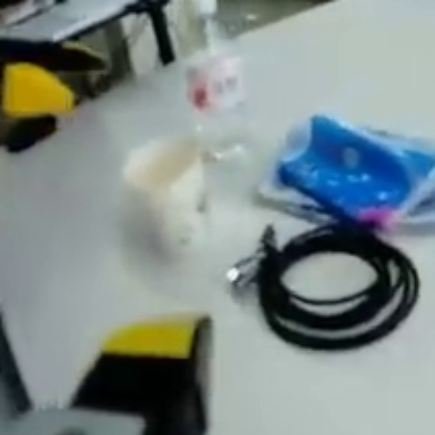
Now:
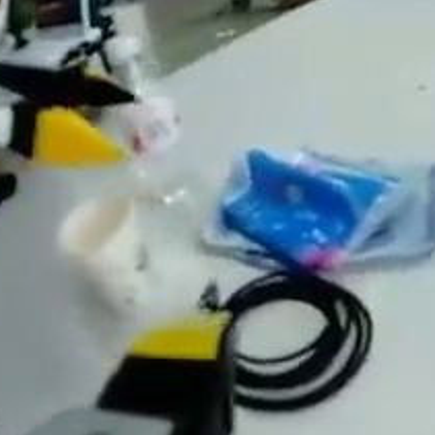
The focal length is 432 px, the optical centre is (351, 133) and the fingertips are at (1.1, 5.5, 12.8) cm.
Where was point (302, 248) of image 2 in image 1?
[357, 205]
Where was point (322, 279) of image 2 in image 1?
[375, 236]
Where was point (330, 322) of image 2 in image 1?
[380, 275]
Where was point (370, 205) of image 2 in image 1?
[425, 174]
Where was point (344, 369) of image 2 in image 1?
[392, 317]
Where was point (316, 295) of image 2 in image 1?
[367, 251]
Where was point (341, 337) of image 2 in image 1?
[390, 289]
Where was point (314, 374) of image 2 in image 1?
[363, 319]
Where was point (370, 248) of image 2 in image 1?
[420, 213]
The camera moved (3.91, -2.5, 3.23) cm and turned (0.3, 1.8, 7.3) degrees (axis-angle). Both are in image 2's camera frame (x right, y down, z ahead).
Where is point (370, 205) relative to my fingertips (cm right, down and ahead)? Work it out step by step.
Match in image 1: (425, 174)
Lens distortion: small
Corrected for the turn = (425, 174) rotated by (-0.3, -1.8, -7.3) degrees = (416, 167)
Shift in x = 416 − 370 = 46 px
Pixels from centre = 416 − 351 = 65 px
Depth = (focal length × move right − pixels from centre × move ahead) ÷ shift = (432 × 3.91 − 65 × 3.23) ÷ 46 = (1689.12 − 209.95) ÷ 46 = 1479.17 ÷ 46 = 32.2 cm
Right of the camera = (x − centre x) × depth ÷ focal length = (370 − 351) × 32.2 ÷ 432 = 1.4 cm
Down from the camera = (y − centre y) × depth ÷ focal length = (205 − 133) × 32.2 ÷ 432 = 5.4 cm
From the fingertips = (right, down, depth) − fingertips = (1.4, 5.4, 32.2) − (1.1, 5.5, 12.8) = (0.3, -0.1, 19.4) cm
If I closed now, would that point be between the fingertips? no
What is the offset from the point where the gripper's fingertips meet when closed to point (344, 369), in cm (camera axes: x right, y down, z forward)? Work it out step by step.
Match in image 1: (392, 317)
Lens distortion: too large to triangulate
Depth by eye ≈ 23.2 cm
Right of the camera ≈ -0.5 cm
Down from the camera ≈ 14.3 cm
From the fingertips = (right, down, depth) − fingertips = (-0.5, 14.3, 23.2) − (1.1, 5.5, 12.8) = (-1.6, 8.8, 10.4) cm
If I closed now, would that point be between the fingertips? no
